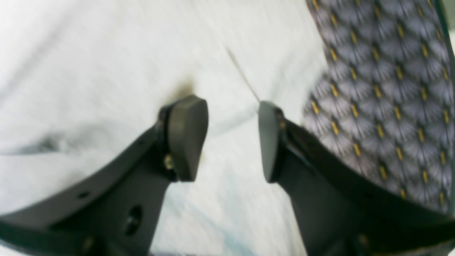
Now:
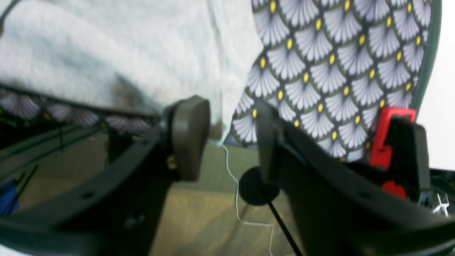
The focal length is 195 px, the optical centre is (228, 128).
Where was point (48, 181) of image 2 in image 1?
out of view
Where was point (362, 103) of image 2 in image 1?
out of view
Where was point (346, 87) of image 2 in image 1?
out of view
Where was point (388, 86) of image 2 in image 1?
out of view
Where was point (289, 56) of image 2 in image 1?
out of view
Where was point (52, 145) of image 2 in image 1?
out of view
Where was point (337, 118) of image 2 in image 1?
out of view
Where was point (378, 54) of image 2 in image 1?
out of view
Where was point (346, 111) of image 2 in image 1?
out of view
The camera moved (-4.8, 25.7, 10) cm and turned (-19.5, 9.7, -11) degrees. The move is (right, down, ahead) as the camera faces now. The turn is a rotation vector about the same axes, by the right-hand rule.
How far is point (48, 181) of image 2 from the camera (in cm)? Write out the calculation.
Match in image 1: out of view, so can't triangulate
Depth by eye ≈ 84.1 cm
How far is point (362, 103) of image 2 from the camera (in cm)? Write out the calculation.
Match in image 1: out of view, so can't triangulate
Depth by eye ≈ 17.3 cm
